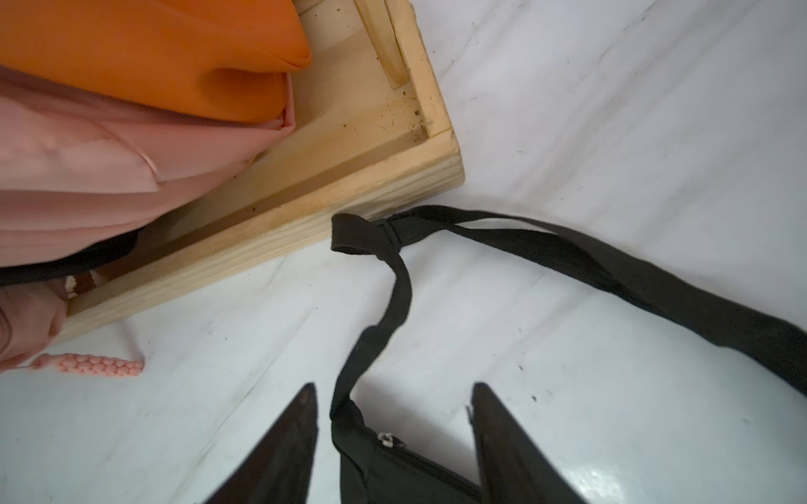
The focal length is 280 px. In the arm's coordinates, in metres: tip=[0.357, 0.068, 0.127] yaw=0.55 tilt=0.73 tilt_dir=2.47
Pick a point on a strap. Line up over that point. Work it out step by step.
Strap: pixel (727, 328)
Spot straight below the gripper: (441, 354)
Offset right in the image: about 0.150 m
Offset up in the image: about 0.022 m
Image right, in the arm's axes = (cos(yaw), sin(yaw)) = (cos(0.55), sin(0.55)) = (0.853, 0.523)
Image up, in the arm's axes = (-sin(yaw), cos(yaw)) = (-0.523, 0.853)
Move = offset right * image right + offset up * image up = 0.150 * (0.853, 0.523) + 0.022 * (-0.523, 0.853) = (0.116, 0.097) m
Goal = tip + move = (0.357, 0.068) + (0.116, 0.097) = (0.473, 0.165) m
Length of the move = sqrt(0.116^2 + 0.097^2) = 0.151 m
Lined up before moving (within 0.02 m)? 0.151 >= 0.02, so no
